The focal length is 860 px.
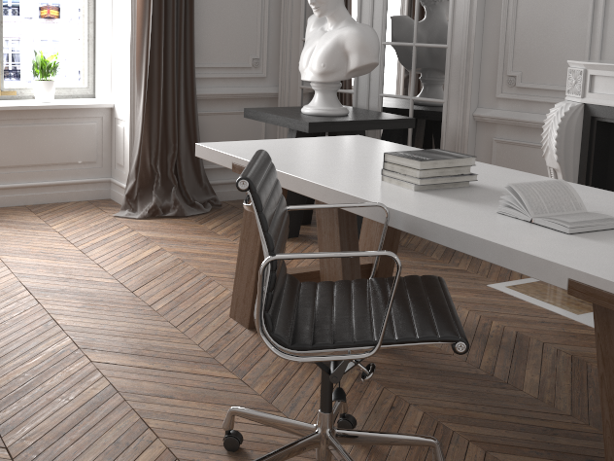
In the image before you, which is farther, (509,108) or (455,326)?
(509,108)

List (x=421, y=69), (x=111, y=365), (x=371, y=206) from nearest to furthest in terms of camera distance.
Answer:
(x=371, y=206), (x=111, y=365), (x=421, y=69)

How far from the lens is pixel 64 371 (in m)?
3.19

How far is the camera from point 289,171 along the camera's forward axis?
10.5ft

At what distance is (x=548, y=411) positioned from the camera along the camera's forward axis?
310 centimetres

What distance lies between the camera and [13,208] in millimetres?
5644

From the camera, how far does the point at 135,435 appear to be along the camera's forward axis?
2751mm

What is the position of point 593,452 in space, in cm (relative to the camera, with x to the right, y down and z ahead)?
(88, 68, 284)

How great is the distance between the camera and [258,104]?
20.3 ft

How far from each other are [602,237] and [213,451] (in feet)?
4.25

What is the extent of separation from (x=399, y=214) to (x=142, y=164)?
11.0 feet

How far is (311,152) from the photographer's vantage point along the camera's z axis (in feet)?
12.1

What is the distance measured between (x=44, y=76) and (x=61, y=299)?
7.71ft

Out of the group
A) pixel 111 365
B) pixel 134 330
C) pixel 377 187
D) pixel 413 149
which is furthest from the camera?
pixel 413 149

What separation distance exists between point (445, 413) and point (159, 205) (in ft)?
9.98

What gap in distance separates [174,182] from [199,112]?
1.88 ft

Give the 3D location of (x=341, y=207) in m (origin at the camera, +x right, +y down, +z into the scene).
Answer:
(0.10, -0.07, 2.64)

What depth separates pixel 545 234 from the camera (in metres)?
2.41

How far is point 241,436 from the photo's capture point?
8.88ft

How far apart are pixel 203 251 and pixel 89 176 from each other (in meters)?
1.55

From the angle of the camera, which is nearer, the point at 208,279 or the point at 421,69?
the point at 208,279

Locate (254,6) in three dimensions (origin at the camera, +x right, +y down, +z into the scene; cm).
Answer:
(-37, -159, 597)
